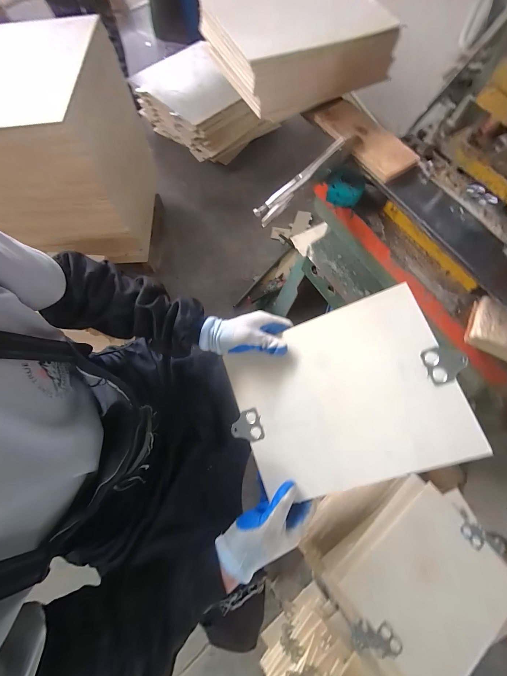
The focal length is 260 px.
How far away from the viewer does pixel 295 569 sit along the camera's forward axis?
3.305 ft

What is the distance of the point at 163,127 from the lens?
1.712 meters

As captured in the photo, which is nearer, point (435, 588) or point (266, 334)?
point (266, 334)

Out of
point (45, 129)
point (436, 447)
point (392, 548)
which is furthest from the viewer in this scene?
point (45, 129)

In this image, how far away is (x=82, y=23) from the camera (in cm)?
98.4

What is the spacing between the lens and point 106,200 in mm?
1028

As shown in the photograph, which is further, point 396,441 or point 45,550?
point 396,441

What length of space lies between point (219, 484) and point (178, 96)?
7.375ft

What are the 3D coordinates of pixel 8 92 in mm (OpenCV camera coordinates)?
(-1138, -1143, 1207)

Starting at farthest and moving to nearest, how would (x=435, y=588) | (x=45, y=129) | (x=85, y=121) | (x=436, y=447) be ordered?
(x=85, y=121)
(x=45, y=129)
(x=435, y=588)
(x=436, y=447)

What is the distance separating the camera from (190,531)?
0.493 meters

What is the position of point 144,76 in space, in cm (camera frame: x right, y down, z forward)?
(-81.0, -194.4, 192.4)

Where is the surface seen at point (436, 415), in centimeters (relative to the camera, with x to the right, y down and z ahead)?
(24.6, 10.4, 34.8)

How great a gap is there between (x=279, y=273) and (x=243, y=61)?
999 mm

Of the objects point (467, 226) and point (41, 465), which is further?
point (467, 226)

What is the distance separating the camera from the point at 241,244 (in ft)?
4.769

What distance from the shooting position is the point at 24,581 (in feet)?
0.684

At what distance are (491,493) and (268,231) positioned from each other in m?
1.534

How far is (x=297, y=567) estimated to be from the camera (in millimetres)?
1007

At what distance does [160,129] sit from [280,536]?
7.549 ft

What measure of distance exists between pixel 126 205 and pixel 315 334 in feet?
5.434

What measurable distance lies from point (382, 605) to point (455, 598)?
14.8cm

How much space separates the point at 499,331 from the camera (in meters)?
0.407
